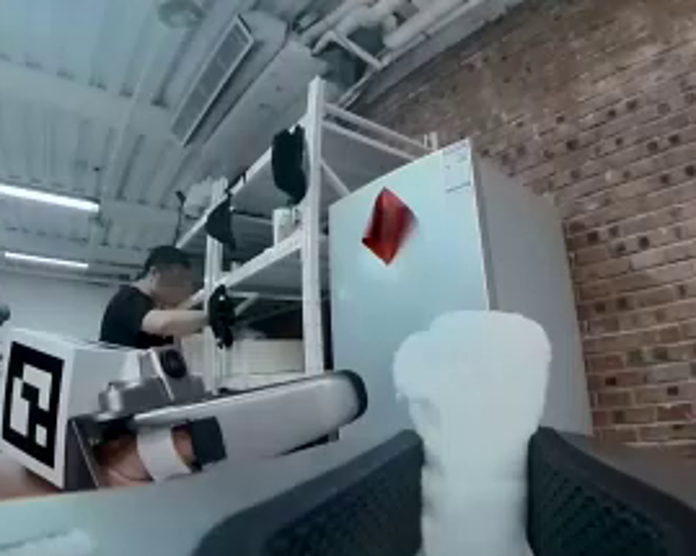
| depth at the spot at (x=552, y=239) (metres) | 1.011 |
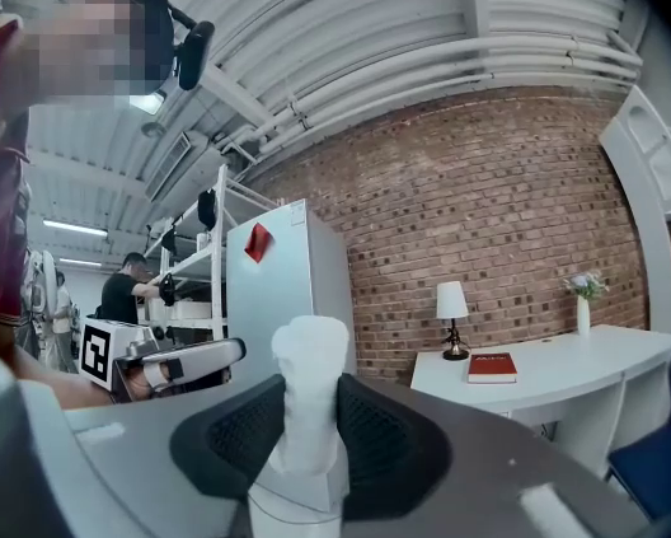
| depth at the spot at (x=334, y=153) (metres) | 1.489 |
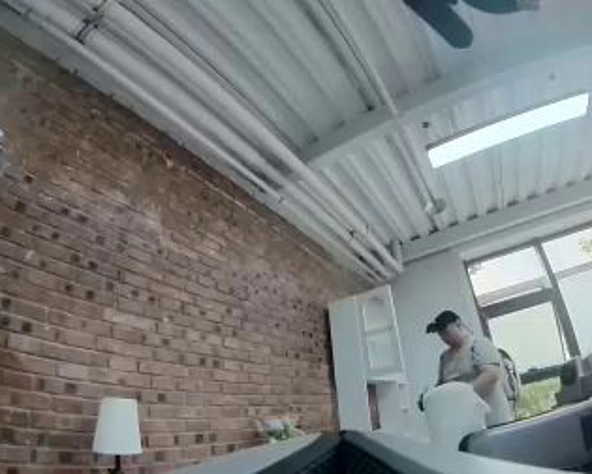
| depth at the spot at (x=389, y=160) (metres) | 2.276 |
